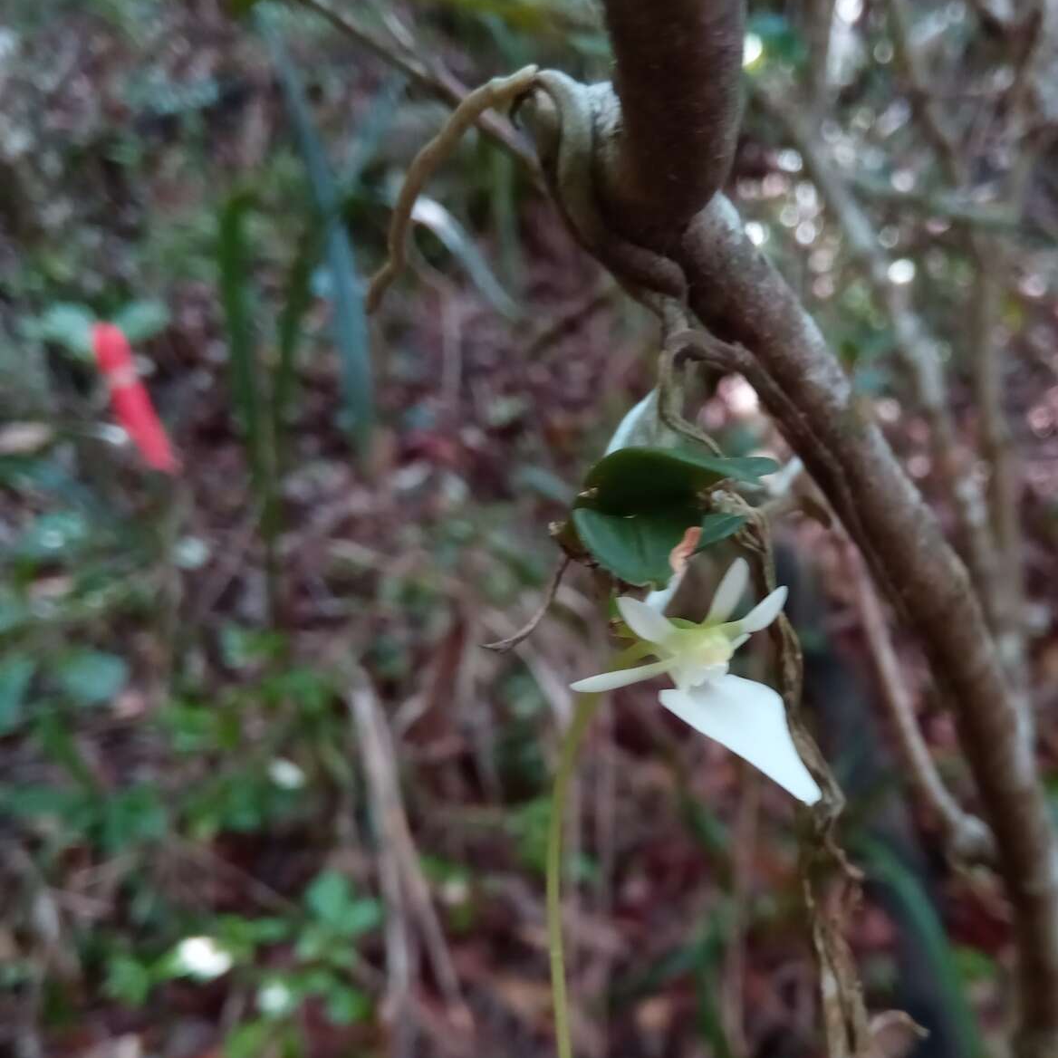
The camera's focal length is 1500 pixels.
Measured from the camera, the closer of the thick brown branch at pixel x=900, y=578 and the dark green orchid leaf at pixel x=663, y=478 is the dark green orchid leaf.
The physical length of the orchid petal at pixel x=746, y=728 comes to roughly 1 inch.
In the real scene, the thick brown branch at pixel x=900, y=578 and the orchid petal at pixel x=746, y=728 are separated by 3 inches, point to point.
